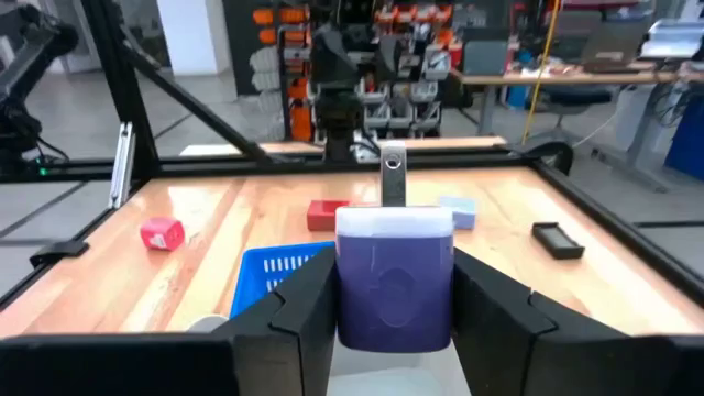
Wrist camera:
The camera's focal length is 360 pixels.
Distance of the spot at pixel (356, 100) from the lens in mm?
around 615mm
Distance of the spot at pixel (586, 320) from the lens in mm?
around 61mm
Distance of the spot at pixel (674, 139) from the lens in mm?
around 2616mm
Distance of the spot at pixel (375, 182) from the lens in mm?
around 621mm
Distance of the spot at pixel (315, 300) from the lens in mm?
around 70mm
Distance of the spot at pixel (266, 81) from the lens in mm?
around 2536mm
What's the range from the camera to the spot at pixel (283, 309) in mm?
around 66mm
